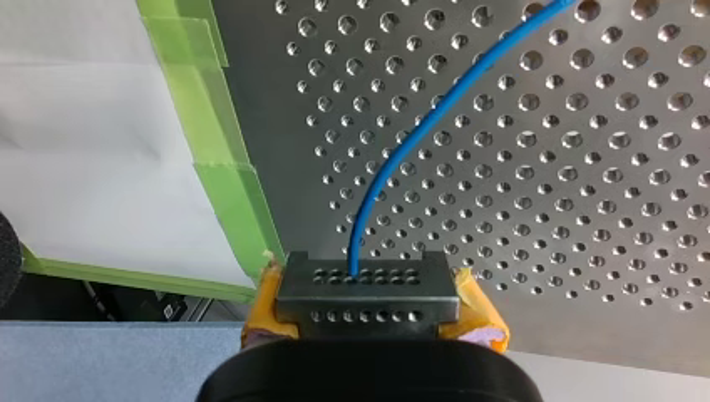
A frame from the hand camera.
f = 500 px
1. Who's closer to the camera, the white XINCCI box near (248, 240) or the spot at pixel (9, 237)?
I can't answer that: there isn't a white XINCCI box in the photo.
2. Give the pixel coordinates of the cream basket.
I don't see a cream basket.
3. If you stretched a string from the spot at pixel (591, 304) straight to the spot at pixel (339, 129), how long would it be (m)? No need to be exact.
0.19 metres.
